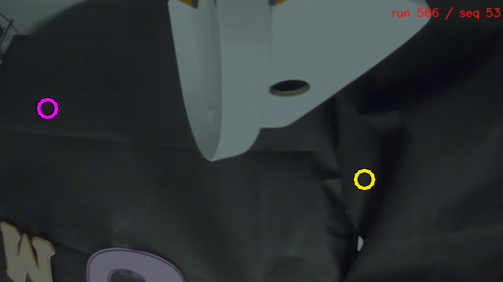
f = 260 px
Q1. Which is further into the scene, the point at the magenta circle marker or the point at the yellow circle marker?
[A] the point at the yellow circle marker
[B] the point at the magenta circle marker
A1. B

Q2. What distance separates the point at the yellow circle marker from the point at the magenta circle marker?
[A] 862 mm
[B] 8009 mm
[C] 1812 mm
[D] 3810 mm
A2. A

